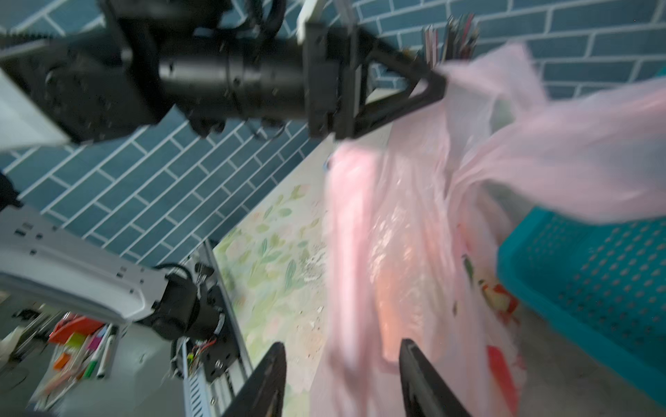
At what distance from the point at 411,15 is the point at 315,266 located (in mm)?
604

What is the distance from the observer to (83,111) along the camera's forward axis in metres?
0.16

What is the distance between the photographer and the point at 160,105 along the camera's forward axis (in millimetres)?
172

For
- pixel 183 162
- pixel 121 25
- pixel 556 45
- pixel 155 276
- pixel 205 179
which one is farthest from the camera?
pixel 205 179

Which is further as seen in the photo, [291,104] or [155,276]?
[155,276]

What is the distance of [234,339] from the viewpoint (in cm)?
45.3

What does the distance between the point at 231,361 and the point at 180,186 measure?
44.7 centimetres

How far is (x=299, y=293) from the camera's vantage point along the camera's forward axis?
1.474 feet

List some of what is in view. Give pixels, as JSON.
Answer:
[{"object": "blurred pink strip", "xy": [346, 288]}]

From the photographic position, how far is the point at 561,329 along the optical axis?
0.602ft

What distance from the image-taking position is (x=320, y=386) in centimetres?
32.8

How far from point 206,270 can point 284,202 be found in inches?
10.16

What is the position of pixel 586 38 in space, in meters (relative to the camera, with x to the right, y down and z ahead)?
(0.403, -0.277, 0.383)

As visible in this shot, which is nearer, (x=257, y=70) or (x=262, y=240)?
(x=257, y=70)

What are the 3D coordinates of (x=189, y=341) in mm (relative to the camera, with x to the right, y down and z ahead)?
(-313, 241, 491)

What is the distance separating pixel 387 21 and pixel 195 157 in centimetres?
61.7

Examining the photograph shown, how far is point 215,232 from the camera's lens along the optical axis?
2.402ft

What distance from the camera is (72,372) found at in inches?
24.19
